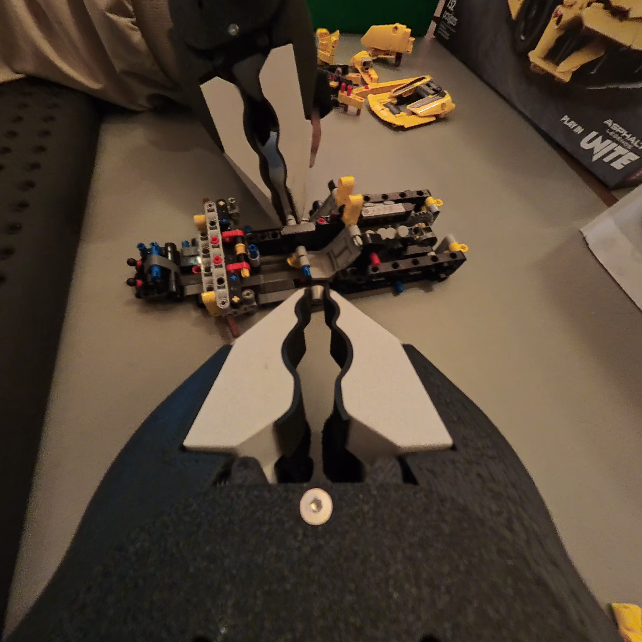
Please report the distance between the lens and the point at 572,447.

17.1 cm

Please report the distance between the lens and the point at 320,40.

34.1 cm

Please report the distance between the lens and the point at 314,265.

18.9 cm

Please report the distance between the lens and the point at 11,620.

11.6 cm

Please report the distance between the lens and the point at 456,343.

19.7 cm

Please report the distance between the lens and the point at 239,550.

4.4 cm

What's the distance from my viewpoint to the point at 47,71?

24.5 cm

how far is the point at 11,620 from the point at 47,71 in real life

39.6 cm

